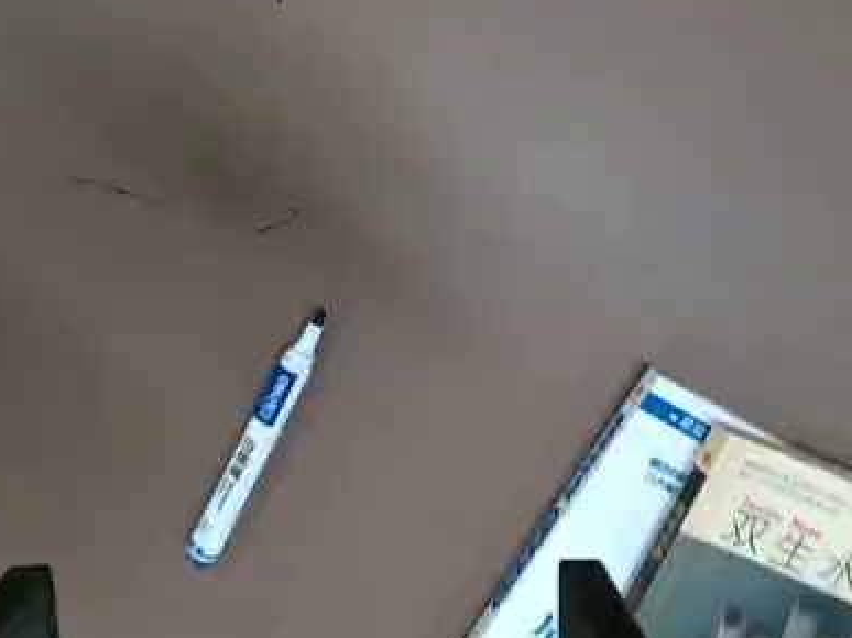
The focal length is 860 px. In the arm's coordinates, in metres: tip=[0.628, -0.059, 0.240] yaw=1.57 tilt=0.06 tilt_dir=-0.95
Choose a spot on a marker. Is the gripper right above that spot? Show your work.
Marker: pixel (287, 379)
Spot straight below the gripper: (370, 309)
Gap right in the picture ≈ -0.038 m
Gap up in the picture ≈ -0.030 m
Picture right, in the arm's axes = (cos(yaw), sin(yaw)) = (cos(1.57), sin(1.57)) = (0.001, 1.000)
Picture up, in the arm's axes = (-sin(yaw), cos(yaw)) = (-1.000, 0.001)
Move = gap right · picture right + gap up · picture up = -0.038 · (0.001, 1.000) + (-0.030) · (-1.000, 0.001) = (0.030, -0.038) m
New position = tip + move = (0.628, -0.059) + (0.030, -0.038) = (0.658, -0.097) m
Length of the move = √(0.030² + (-0.038)²) = 0.048 m
Lined up (within 0.02 m)? 0.048 ≥ 0.02, so no
